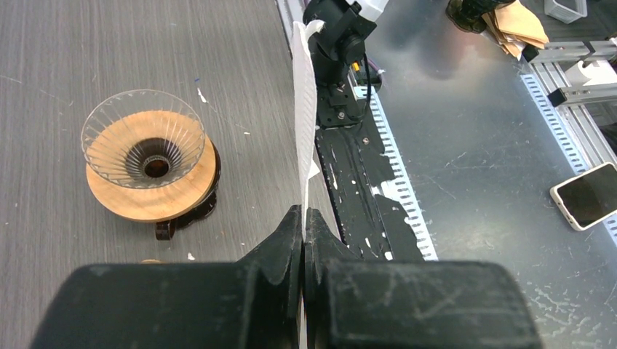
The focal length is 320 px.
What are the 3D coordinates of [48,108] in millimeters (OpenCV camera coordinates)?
(-340, -89, 407)

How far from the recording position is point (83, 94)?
1.395 feet

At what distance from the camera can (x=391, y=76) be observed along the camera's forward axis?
0.56 metres

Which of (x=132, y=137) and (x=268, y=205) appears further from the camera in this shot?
(x=268, y=205)

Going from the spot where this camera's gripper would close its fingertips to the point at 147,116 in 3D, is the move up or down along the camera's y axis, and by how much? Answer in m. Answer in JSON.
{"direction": "up", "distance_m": 0.075}

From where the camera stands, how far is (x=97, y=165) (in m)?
0.25

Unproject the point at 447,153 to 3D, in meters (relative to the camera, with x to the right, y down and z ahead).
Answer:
(0.231, -0.039, 0.521)

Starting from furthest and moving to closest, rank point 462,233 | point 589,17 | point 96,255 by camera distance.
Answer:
point 589,17 > point 462,233 > point 96,255

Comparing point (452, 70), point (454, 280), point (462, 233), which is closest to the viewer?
point (454, 280)

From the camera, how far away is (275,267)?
0.258 feet

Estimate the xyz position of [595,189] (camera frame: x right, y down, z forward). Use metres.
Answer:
(0.505, 0.023, 0.547)

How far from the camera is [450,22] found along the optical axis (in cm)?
65.6

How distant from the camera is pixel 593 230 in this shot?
1.714ft

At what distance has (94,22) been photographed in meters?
0.47

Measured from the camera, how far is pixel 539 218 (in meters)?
0.51

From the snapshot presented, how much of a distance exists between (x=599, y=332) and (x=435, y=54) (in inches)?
20.45

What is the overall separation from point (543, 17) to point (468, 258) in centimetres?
264.9

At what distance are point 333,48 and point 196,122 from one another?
0.689ft

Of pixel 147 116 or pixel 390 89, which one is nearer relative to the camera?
pixel 147 116

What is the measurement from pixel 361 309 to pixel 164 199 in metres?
0.31

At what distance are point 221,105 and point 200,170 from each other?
0.17m

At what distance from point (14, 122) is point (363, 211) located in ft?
1.53

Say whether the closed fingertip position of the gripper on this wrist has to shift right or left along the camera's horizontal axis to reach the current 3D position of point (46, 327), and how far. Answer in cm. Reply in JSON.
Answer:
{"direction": "left", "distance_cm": 2.3}

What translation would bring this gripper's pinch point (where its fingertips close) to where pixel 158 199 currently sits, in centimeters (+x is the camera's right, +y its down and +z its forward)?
(-14.2, 0.4, 15.2)

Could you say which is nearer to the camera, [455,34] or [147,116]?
[147,116]

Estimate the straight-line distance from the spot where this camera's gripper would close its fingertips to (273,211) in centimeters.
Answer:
27.7

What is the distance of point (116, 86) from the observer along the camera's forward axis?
44.0 centimetres
